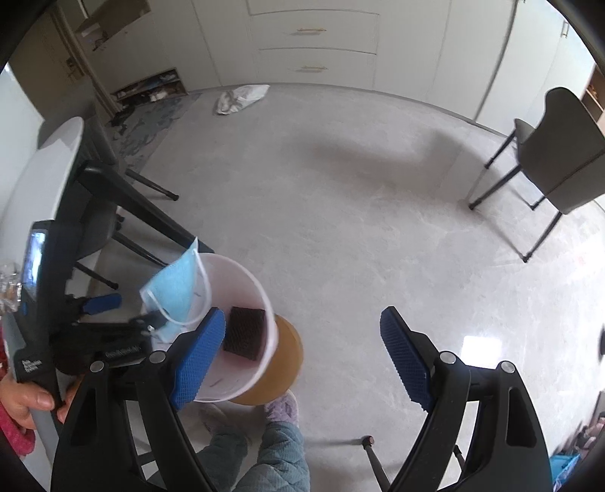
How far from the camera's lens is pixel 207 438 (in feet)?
2.126

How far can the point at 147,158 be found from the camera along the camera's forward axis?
1.300 m

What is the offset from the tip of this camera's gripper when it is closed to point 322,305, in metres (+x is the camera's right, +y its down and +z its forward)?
(0.076, 0.171, 0.714)

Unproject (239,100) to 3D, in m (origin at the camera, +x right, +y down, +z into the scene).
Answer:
(-0.414, -0.998, 1.302)

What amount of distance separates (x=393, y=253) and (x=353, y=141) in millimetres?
645

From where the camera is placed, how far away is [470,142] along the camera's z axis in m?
1.108

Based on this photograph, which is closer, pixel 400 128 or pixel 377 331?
pixel 377 331

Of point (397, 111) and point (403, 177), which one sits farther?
point (397, 111)

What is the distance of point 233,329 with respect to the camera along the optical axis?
1.765 feet

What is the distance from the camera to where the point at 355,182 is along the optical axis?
1035 mm

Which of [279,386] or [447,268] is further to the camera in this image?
[447,268]

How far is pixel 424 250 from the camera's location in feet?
2.903

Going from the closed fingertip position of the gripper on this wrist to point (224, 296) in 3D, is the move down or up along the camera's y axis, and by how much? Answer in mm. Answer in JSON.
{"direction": "down", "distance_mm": 74}

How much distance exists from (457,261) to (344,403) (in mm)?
736

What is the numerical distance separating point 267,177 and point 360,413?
3.598 ft

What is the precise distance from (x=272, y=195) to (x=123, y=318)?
970mm

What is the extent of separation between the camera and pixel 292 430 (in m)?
0.594

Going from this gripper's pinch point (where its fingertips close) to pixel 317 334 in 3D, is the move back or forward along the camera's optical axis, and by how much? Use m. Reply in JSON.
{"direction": "forward", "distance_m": 0.674}

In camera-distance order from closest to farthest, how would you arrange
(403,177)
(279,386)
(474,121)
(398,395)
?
(279,386), (398,395), (403,177), (474,121)

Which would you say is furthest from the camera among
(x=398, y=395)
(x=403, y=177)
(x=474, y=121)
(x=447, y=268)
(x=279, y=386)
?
(x=474, y=121)

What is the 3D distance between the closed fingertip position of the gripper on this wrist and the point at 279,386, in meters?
0.519

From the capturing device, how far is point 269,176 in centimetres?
108.9

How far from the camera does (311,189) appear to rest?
103.8 cm

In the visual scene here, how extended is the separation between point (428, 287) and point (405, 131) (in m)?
0.914

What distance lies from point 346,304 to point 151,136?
72.06 inches

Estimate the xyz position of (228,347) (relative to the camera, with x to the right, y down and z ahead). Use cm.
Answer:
(-18.0, 24.4, 52.2)

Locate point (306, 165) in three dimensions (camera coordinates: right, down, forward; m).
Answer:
(0.025, -0.407, 1.094)
